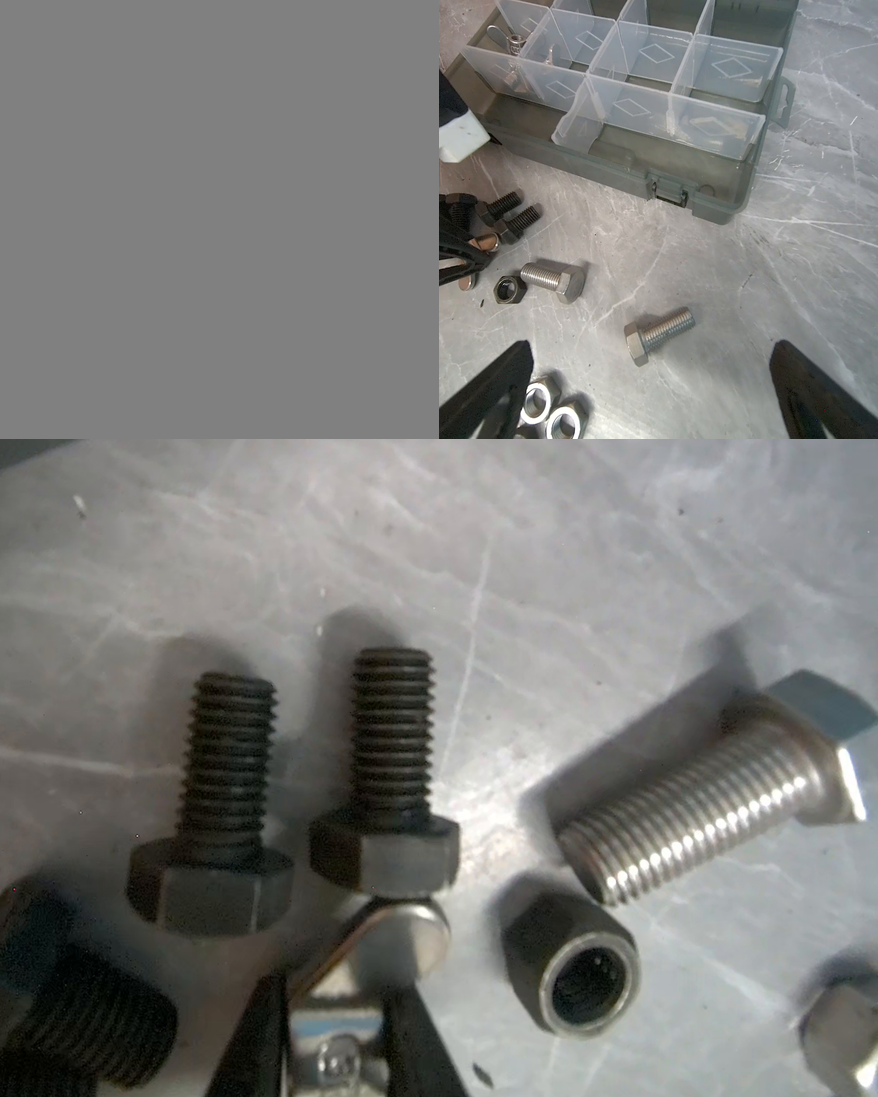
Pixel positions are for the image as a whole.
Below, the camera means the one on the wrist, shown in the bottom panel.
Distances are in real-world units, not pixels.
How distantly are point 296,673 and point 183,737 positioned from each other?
2.2 cm

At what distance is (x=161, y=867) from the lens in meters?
0.066

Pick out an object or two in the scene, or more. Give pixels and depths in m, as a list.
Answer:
- silver wing nut (396, 935): 0.085 m

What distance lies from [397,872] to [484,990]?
0.049 metres

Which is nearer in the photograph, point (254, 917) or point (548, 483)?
point (254, 917)

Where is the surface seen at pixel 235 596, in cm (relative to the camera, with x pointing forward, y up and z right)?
(7.8, 2.6, -3.3)

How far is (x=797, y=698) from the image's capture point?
100 millimetres

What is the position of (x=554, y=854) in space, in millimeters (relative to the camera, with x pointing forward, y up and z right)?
(111, -15, 21)

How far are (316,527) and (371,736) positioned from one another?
0.033 metres

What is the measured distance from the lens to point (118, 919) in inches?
3.31

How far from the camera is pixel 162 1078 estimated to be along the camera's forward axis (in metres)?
0.095

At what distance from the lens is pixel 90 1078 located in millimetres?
79

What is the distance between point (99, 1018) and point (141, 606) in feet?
0.193

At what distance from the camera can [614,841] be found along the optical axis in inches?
3.89

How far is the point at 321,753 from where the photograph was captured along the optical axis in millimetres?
89

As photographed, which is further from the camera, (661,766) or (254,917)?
(661,766)

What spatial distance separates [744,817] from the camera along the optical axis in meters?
0.101

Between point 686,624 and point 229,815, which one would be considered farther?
point 686,624
